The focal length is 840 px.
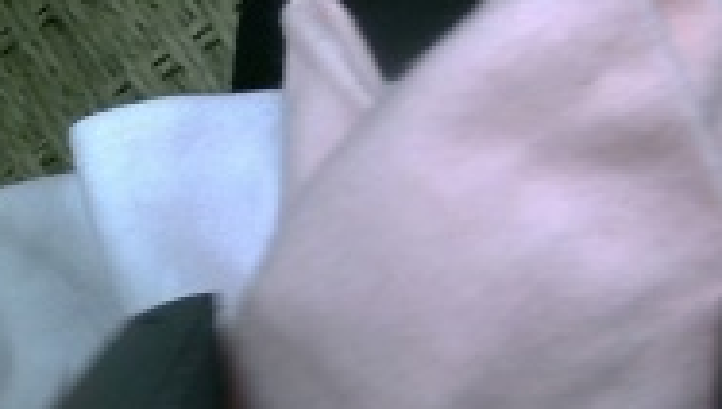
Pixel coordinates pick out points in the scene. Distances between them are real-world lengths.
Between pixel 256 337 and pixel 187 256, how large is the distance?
0.05 m

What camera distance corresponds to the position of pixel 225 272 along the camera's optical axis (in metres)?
0.14

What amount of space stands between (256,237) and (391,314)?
0.06 metres

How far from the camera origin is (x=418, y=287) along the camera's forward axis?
0.290 feet

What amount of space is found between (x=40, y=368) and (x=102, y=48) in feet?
0.25

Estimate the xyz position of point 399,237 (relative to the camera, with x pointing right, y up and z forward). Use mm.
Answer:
(4, -4, 89)

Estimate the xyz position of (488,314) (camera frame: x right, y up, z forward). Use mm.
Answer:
(14, -12, 88)

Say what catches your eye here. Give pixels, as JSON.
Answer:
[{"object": "pink cloth", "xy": [527, 318]}]

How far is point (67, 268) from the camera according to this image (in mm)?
156

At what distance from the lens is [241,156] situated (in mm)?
146

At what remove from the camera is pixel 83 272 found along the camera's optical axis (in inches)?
6.10

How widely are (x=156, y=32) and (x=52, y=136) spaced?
3.3 cm

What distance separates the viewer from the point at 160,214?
0.14m

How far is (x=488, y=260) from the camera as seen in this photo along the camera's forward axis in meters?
0.09

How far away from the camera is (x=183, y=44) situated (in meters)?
0.19
